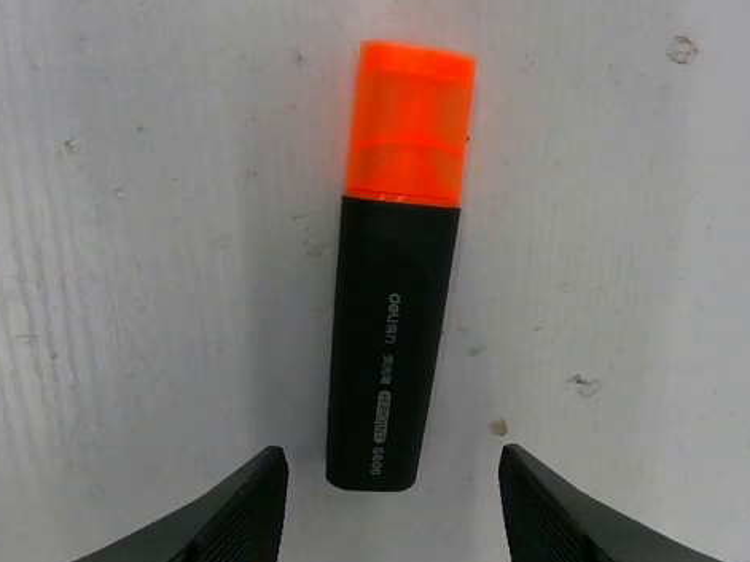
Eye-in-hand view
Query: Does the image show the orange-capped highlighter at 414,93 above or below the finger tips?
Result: above
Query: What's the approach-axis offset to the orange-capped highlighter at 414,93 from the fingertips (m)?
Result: 0.05
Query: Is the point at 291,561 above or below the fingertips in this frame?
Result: below
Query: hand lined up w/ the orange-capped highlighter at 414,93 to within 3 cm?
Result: no
